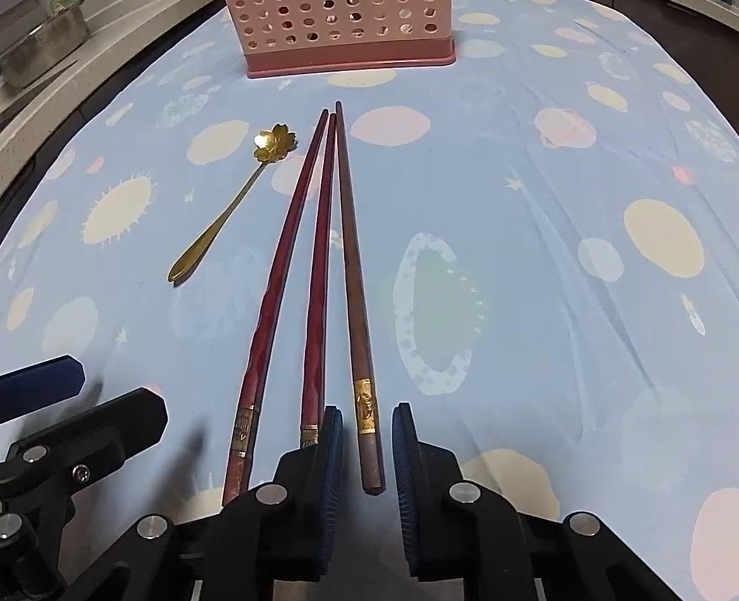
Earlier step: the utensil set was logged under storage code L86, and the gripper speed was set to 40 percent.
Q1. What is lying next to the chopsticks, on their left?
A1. A small gold spoon-like utensil with a flower-shaped end is lying to the left of the chopsticks.

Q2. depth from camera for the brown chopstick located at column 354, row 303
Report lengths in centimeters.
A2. 16.1 cm

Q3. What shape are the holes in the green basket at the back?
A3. The basket is pink rather than green, and its holes are rounded.

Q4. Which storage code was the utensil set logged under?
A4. The utensil set was logged under storage code L86.

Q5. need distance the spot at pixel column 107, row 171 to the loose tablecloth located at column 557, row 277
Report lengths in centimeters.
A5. 33.2 cm

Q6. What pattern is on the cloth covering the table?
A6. The cloth has pale rounded shapes, some ringed or spiky, scattered over a light blue background.

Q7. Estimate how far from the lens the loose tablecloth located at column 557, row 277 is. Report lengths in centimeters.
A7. 15.6 cm

